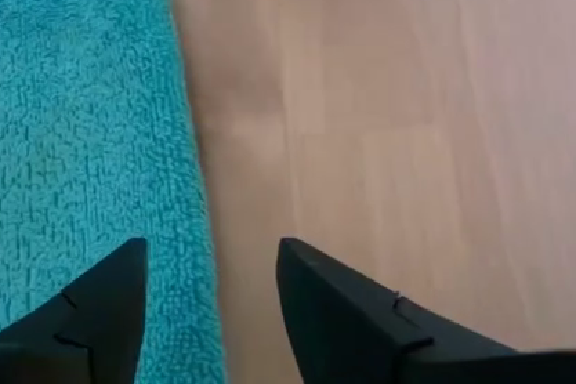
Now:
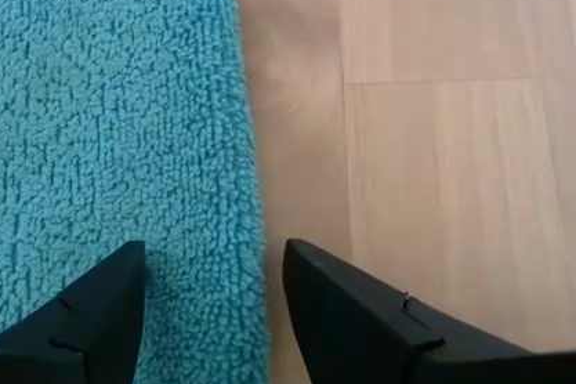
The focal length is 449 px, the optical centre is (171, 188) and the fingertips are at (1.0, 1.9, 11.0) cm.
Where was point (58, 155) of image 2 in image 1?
[57, 217]
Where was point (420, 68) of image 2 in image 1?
[349, 122]
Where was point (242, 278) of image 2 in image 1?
[199, 307]
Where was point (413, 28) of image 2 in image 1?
[341, 88]
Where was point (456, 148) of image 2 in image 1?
[380, 182]
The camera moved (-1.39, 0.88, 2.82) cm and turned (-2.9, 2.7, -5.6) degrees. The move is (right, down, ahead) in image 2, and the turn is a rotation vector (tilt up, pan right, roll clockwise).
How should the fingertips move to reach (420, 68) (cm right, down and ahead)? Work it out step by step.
In image 1: (349, 122)
Lens distortion: small
With the camera's turn undone = (349, 122) rotated by (2.9, -2.7, 5.6) degrees = (333, 117)
Parallax in x = 333 - 420 = -87 px
Pixels from centre = 333 - 171 = 162 px
Depth = (focal length · move right - pixels from centre · move ahead) / parallax = (449 · (-1.39) - 162 · 2.82) / (-87) = (-624.11 - 456.84) / (-87) = -1080.95 / (-87) = 12.4 cm
Right of the camera ≈ 7.0 cm
Down from the camera ≈ -3.4 cm
Offset = (right, down, depth) - fingertips = (7.0, -3.4, 12.4) - (1.0, 1.9, 11.0) = (6.0, -5.3, 1.4) cm
Between the fingers? no
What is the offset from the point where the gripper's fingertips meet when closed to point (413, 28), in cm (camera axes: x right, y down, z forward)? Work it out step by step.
In image 1: (341, 88)
Lens distortion: small
With the camera's turn undone = (341, 88) rotated by (2.9, -2.7, 5.6) degrees = (329, 82)
Parallax in x = 329 - 413 = -84 px
Pixels from centre = 329 - 171 = 158 px
Depth = (focal length · move right - pixels from centre · move ahead) / parallax = (449 · (-1.39) - 158 · 2.82) / (-84) = (-624.11 - 445.56) / (-84) = -1069.67 / (-84) = 12.7 cm
Right of the camera = (x - centre x) · depth / focal length = (413 - 171) · 12.7 / 449 = 6.8 cm
Down from the camera = (y - centre y) · depth / focal length = (28 - 188) · 12.7 / 449 = -4.5 cm
Offset = (right, down, depth) - fingertips = (6.8, -4.5, 12.7) - (1.0, 1.9, 11.0) = (5.8, -6.4, 1.7) cm
Between the fingers? no
